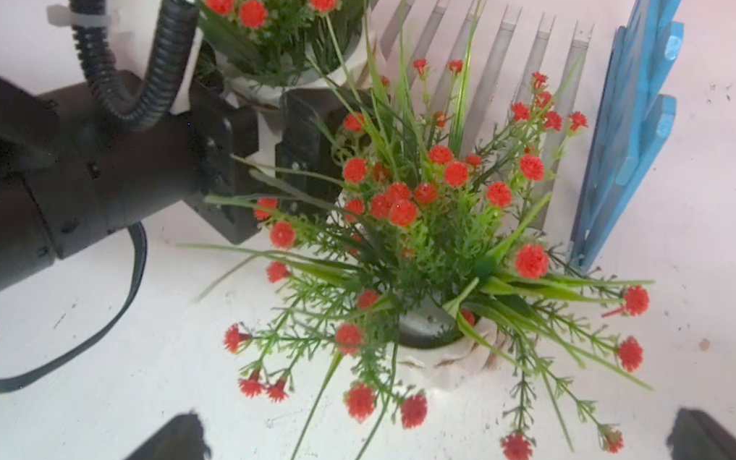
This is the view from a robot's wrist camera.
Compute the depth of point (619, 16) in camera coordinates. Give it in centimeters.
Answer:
39.5 cm
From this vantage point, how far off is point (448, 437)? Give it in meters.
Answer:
0.302 m
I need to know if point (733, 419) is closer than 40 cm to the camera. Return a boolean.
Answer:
true
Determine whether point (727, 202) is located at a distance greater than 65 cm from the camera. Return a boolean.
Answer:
false
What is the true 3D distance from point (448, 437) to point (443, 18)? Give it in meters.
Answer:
0.318 m
